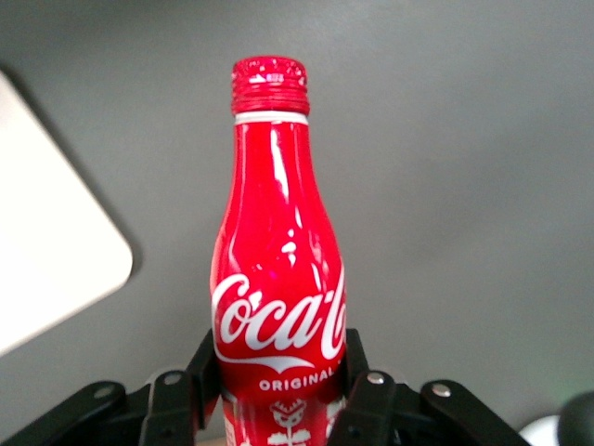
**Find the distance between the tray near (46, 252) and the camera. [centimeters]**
It's roughly 39.8 centimeters from the lens.

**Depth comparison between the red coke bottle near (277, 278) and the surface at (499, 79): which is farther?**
The surface at (499, 79) is further.

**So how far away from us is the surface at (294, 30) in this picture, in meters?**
0.385 meters, roughly.

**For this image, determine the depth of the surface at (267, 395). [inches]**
About 4.7 inches.

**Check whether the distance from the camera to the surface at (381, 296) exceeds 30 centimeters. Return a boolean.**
true

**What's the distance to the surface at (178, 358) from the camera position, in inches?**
About 17.7 inches.

